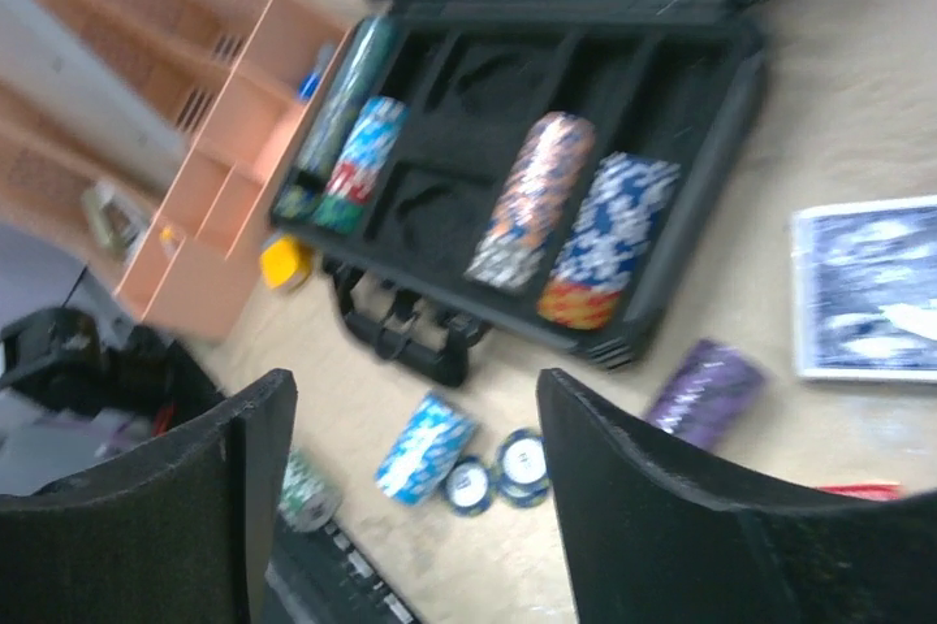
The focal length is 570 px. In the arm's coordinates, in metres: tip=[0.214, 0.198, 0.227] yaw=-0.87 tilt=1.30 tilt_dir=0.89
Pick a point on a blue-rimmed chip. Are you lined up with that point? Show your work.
Blue-rimmed chip: pixel (466, 486)
Spot straight below the gripper: (638, 457)
Gap right in the picture ~ -0.111 m
Gap up in the picture ~ -0.012 m
Picture right, in the arm's axes = (cos(yaw), sin(yaw)) = (cos(-0.87), sin(-0.87)) = (0.645, -0.764)
Picture up, in the arm's axes = (-sin(yaw), cos(yaw)) = (0.764, 0.645)
Move = gap right * picture right + gap up * picture up = -0.111 * (0.645, -0.764) + (-0.012) * (0.764, 0.645) = (-0.081, 0.077) m
Target = tip + move = (0.214, 0.198) + (-0.081, 0.077) = (0.133, 0.275) m
Length of the move = sqrt((-0.081)**2 + 0.077**2) = 0.112 m
Lined up (within 0.02 m)? 0.112 >= 0.02, so no
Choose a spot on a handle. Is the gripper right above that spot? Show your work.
Handle: pixel (381, 334)
Spot straight below the gripper: (638, 457)
Gap right in the picture ~ -0.165 m
Gap up in the picture ~ 0.097 m
Picture right, in the arm's axes = (cos(yaw), sin(yaw)) = (cos(-0.87), sin(-0.87)) = (0.645, -0.764)
Picture up, in the arm's axes = (-sin(yaw), cos(yaw)) = (0.764, 0.645)
Move = gap right * picture right + gap up * picture up = -0.165 * (0.645, -0.764) + 0.097 * (0.764, 0.645) = (-0.032, 0.189) m
Target = tip + move = (0.214, 0.198) + (-0.032, 0.189) = (0.182, 0.387) m
Length of the move = sqrt((-0.032)**2 + 0.189**2) = 0.192 m
Lined up (within 0.02 m)? 0.192 >= 0.02, so no
